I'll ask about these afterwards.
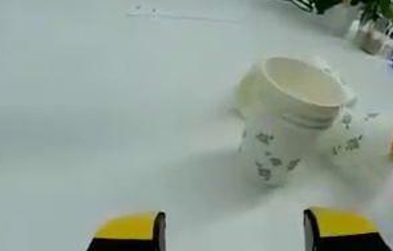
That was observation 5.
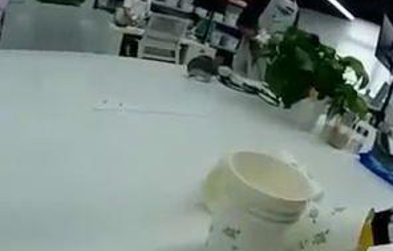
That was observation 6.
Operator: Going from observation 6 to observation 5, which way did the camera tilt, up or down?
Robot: down
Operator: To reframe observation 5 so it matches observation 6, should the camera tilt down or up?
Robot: up
